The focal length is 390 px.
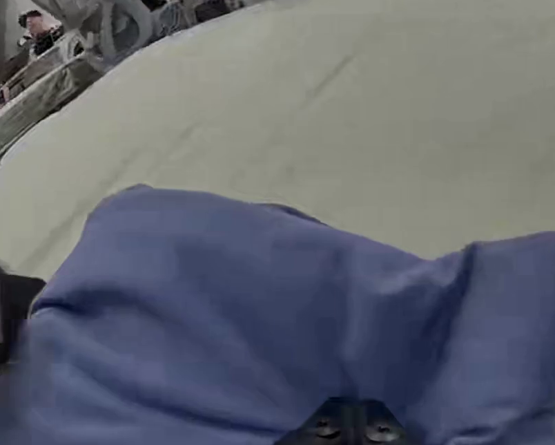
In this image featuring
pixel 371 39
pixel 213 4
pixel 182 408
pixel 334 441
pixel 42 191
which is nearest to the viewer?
pixel 334 441

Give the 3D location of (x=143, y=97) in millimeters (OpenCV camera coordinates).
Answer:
(-227, -202, 614)

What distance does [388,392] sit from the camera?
0.318 ft

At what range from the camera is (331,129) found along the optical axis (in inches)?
10.95

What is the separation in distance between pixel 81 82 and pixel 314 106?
2026mm

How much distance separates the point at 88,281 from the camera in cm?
13.6

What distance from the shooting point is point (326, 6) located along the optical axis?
0.65 m

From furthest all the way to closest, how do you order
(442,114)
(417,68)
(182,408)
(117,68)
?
1. (117,68)
2. (417,68)
3. (442,114)
4. (182,408)

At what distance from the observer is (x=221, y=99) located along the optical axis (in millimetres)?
428

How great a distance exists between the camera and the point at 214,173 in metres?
0.30

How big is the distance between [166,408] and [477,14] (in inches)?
18.70

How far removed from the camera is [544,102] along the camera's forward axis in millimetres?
208

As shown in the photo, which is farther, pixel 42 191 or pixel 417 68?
pixel 42 191

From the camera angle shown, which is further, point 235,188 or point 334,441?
point 235,188

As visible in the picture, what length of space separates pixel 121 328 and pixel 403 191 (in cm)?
14.9

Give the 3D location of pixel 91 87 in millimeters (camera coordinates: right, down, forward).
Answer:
(-602, -416, 1130)

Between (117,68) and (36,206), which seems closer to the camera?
(36,206)

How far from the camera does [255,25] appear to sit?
73.2 cm

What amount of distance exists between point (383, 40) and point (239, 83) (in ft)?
0.57

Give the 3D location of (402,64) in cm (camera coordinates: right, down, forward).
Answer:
(10.8, -14.5, 32.5)

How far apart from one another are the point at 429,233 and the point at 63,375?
0.16 meters

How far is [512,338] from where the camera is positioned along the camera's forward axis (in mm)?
86

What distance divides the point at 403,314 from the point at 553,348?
4.3 centimetres
